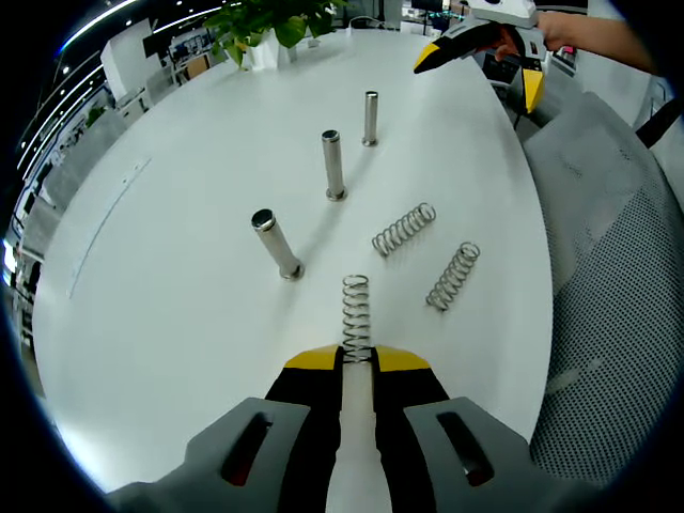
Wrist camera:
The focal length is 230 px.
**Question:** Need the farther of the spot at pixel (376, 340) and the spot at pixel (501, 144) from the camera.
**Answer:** spot at pixel (501, 144)

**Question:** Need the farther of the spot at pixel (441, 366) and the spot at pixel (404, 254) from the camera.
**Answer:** spot at pixel (404, 254)

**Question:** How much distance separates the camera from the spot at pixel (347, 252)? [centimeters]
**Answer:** 15.5

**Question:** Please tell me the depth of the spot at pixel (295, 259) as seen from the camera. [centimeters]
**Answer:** 13.9

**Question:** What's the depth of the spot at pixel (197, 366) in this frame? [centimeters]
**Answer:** 11.4

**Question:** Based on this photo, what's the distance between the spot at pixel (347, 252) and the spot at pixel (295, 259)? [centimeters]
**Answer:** 3.7

